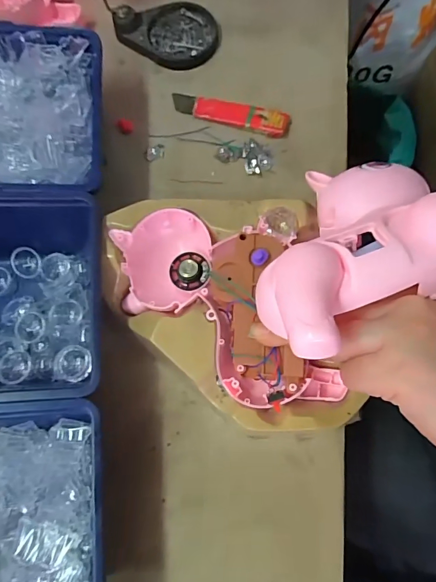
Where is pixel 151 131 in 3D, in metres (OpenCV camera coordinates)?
(-0.058, -0.136, 0.376)

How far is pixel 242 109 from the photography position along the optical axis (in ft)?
1.22

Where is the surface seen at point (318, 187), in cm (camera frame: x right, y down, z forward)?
(6.9, -6.5, 27.7)

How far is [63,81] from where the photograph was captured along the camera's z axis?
32.4 centimetres

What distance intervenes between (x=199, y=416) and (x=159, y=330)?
0.257ft

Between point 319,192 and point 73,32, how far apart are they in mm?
231

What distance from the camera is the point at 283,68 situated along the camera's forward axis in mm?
384

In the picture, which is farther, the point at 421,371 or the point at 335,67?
the point at 335,67

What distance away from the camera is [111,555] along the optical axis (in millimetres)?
256

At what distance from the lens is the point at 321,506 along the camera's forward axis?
10.44 inches

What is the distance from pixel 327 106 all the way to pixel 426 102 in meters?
0.55

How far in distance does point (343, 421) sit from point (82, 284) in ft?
0.71

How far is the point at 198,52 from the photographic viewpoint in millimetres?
398

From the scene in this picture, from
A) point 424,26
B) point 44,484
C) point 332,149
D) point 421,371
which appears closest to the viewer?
point 421,371

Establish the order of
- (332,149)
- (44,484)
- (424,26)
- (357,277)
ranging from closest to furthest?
(357,277)
(44,484)
(332,149)
(424,26)

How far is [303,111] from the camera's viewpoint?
37.2 centimetres

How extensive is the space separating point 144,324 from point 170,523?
0.470 feet

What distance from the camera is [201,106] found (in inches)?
14.85

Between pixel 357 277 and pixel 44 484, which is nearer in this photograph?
pixel 357 277

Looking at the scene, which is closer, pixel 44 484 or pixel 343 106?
pixel 44 484

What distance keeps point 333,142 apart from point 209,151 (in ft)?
0.35

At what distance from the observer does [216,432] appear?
284 mm

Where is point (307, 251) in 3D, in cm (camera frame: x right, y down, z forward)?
(4.5, -1.7, 20.0)
